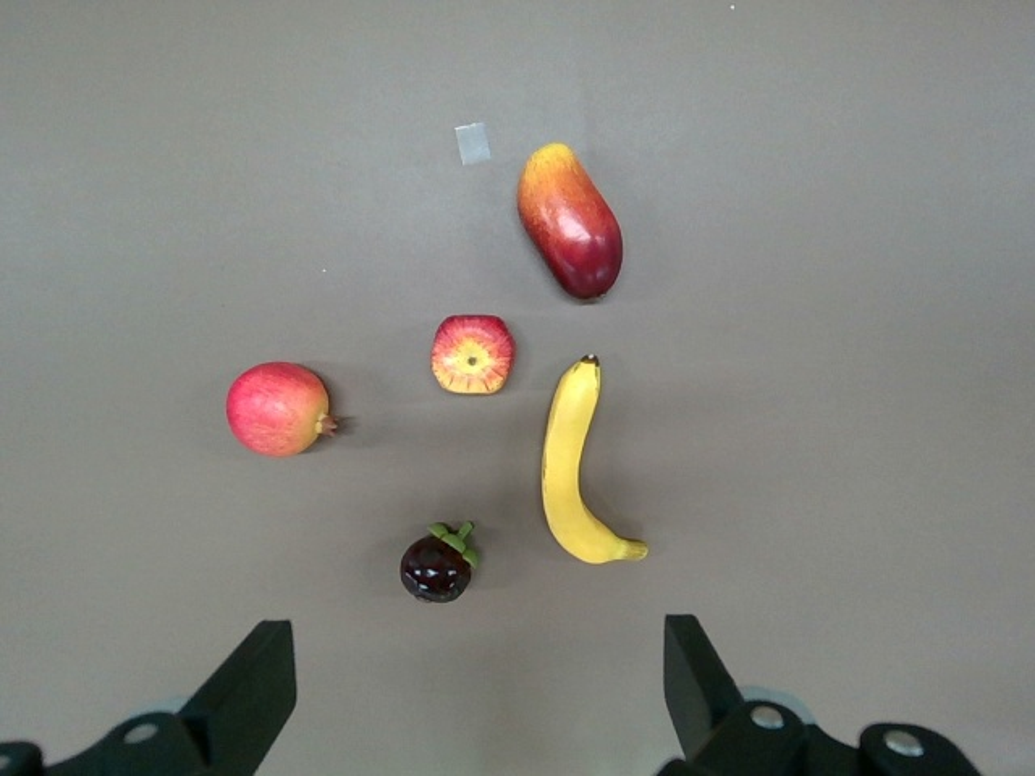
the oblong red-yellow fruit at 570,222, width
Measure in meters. 0.062 meters.
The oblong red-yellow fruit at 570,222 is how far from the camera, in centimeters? 46.8 centimeters.
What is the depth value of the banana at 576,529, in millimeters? 537 millimeters.
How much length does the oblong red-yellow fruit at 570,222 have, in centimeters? 11.7 centimeters.
